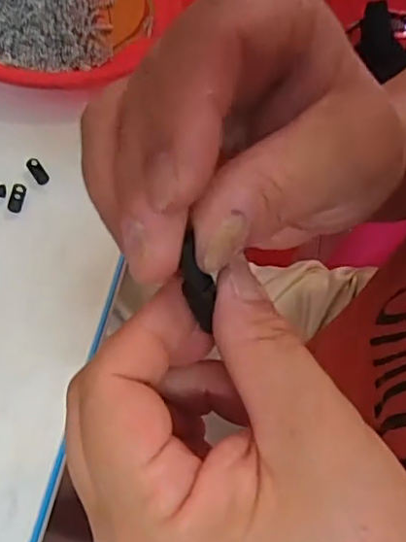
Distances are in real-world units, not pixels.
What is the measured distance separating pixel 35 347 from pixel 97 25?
0.918 feet

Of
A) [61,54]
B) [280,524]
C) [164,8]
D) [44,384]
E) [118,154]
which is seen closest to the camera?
[280,524]

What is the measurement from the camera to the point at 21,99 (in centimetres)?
40.6

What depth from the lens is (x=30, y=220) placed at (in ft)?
1.173

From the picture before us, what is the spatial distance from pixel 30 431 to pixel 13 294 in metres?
0.091

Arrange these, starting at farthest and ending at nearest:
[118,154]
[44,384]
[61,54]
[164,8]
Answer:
[164,8]
[61,54]
[44,384]
[118,154]

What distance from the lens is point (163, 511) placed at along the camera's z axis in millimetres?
116

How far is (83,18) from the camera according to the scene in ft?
1.500

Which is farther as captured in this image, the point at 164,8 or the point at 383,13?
the point at 383,13

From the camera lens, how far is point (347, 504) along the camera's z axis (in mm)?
124

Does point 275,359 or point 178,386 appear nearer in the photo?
point 275,359

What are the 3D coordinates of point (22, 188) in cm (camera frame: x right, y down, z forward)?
(-12.2, -5.5, 36.7)

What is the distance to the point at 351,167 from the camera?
6.11 inches

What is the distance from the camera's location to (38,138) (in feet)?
1.283

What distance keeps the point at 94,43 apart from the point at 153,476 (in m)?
0.404

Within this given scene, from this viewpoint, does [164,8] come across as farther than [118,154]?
Yes

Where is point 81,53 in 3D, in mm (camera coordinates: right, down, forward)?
(-95, -164, 432)

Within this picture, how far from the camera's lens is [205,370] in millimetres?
165

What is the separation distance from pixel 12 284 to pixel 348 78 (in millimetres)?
245

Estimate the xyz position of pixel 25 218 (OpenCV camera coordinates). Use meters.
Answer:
(-0.117, -0.034, 0.359)

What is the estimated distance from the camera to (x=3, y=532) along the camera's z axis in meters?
0.256

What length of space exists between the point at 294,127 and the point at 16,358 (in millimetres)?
226

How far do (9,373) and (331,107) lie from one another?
232 millimetres
